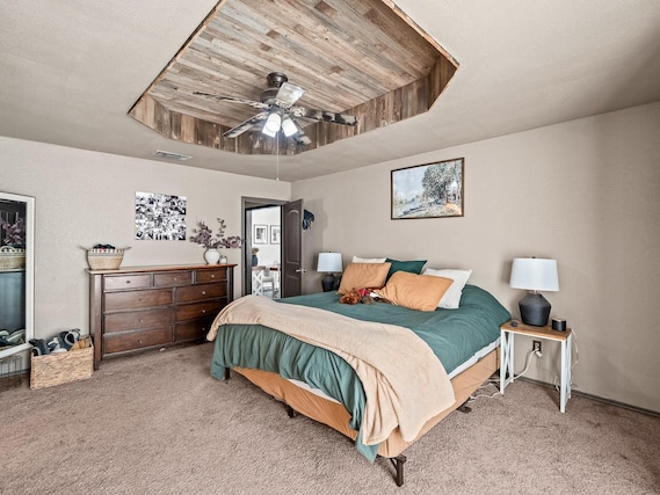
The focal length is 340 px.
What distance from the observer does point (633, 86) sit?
7.40ft

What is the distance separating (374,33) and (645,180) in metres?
2.37

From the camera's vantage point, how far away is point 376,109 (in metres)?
3.04

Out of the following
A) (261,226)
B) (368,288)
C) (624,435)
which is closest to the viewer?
(624,435)

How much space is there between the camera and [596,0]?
4.78 feet

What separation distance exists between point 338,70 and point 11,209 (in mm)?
3484

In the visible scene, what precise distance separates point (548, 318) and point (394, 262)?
5.33 ft

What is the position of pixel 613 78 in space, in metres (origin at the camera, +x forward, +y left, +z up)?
(2.14, -1.83, 1.09)

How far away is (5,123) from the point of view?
3037 mm

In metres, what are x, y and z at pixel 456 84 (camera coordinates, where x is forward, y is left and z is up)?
(2.25, -0.85, 1.10)

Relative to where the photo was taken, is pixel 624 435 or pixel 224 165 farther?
pixel 224 165

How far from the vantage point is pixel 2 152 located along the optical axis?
3411 mm

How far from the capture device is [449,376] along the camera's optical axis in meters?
2.28

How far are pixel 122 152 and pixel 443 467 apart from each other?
437 cm

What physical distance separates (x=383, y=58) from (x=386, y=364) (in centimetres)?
202

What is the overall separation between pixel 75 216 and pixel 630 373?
5.53 meters

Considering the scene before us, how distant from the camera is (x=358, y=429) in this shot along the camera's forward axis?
182cm

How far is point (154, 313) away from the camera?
394cm

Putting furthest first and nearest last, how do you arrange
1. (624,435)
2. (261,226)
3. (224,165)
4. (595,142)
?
1. (261,226)
2. (224,165)
3. (595,142)
4. (624,435)

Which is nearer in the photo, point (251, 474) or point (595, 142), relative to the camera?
point (251, 474)

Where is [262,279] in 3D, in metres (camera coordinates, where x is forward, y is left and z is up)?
(7.83, 1.54, -0.75)

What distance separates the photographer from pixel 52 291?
372 cm

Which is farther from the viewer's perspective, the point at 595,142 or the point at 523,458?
the point at 595,142
